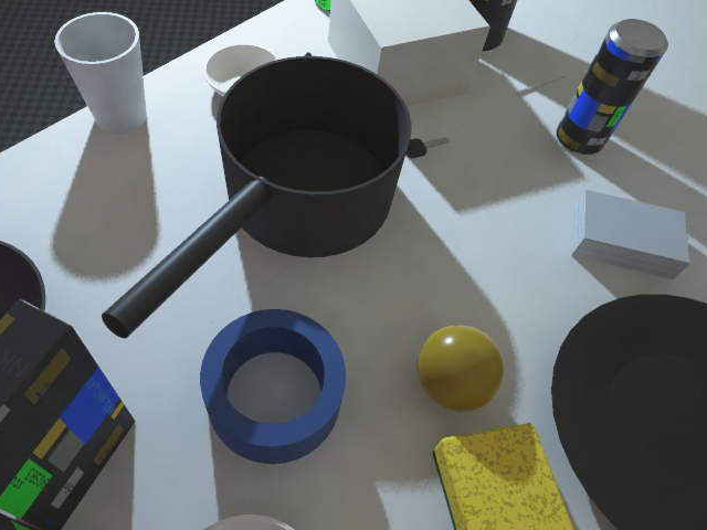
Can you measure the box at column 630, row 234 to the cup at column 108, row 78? 50.7 centimetres or so.
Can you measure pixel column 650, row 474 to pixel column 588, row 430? 5.4 centimetres or so.
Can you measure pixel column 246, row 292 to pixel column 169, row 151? 18.9 centimetres or so.
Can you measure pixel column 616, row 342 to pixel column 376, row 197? 24.1 centimetres or so.
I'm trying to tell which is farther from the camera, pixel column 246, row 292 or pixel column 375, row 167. My answer is pixel column 375, row 167.
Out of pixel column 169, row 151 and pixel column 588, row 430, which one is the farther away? Looks like pixel column 169, row 151.
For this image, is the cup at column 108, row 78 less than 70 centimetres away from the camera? Yes
